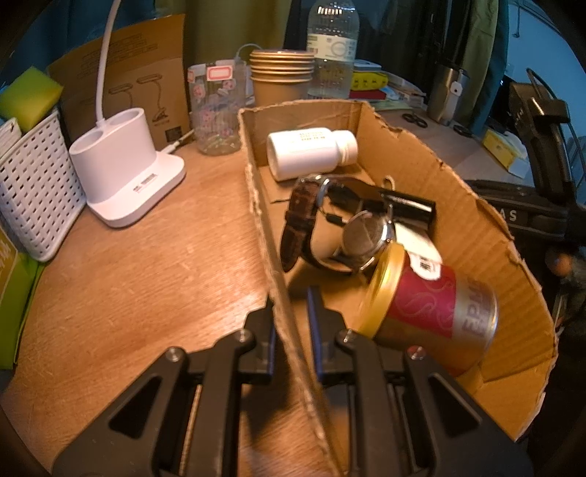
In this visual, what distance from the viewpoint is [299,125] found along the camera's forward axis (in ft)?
0.632

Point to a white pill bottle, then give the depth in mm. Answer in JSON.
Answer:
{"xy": [311, 152], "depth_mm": 172}

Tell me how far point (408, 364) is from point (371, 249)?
0.078 m

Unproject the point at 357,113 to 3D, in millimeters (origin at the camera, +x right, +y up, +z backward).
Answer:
(67, 123, -195)

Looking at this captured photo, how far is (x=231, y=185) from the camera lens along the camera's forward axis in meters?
0.198

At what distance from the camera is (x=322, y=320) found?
0.293ft

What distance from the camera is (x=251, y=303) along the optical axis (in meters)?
0.130

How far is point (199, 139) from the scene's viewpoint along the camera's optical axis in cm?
21.8

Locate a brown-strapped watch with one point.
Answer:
(330,224)

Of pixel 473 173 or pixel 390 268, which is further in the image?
pixel 473 173

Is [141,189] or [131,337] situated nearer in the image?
[131,337]

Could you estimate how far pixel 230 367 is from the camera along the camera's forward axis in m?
0.062

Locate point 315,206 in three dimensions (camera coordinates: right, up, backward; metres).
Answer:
(0.012, 0.014, -0.104)

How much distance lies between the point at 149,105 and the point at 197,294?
8.75 inches

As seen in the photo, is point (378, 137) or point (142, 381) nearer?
point (142, 381)

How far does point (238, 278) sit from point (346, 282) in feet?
0.229

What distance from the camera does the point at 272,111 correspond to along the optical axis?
175mm

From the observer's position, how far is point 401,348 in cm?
7.8

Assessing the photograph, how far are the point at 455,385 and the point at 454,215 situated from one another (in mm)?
112

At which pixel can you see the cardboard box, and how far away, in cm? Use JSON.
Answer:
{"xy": [473, 224], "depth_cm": 10.6}
